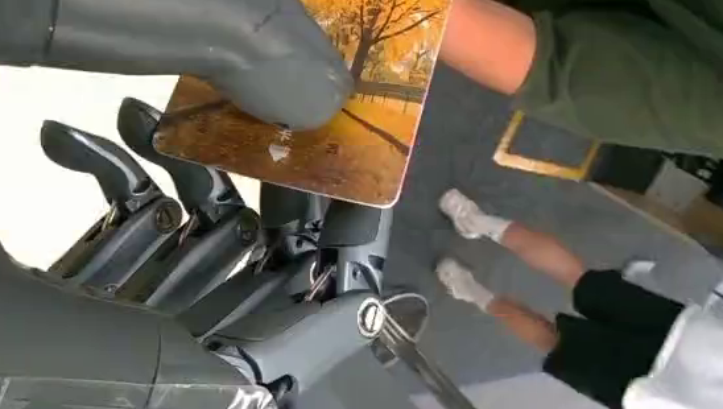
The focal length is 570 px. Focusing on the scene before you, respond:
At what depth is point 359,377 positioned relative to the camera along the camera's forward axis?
4.652 ft

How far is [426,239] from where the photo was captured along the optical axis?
2126mm

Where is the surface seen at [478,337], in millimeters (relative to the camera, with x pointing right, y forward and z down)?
(535, 2674, 612)

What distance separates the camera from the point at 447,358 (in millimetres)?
2604

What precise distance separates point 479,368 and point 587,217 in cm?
91.0

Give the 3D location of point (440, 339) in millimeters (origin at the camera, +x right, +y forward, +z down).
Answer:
(333, 2479, 580)

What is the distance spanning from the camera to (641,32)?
0.59 m

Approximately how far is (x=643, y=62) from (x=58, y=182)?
22.03 inches

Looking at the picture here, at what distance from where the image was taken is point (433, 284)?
230.7 centimetres

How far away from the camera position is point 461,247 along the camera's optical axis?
7.486 ft

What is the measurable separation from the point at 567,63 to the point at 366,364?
1057 millimetres

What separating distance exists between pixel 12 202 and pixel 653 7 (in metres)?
0.63

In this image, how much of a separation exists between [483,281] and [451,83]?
1040mm

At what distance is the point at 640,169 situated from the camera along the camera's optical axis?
9.446 feet

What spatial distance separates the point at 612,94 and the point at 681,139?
3.94 inches

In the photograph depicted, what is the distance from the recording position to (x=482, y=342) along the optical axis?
2.73 metres

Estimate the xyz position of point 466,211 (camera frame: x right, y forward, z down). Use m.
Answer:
(0.377, 2.088, 0.026)

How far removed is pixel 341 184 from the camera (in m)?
0.12
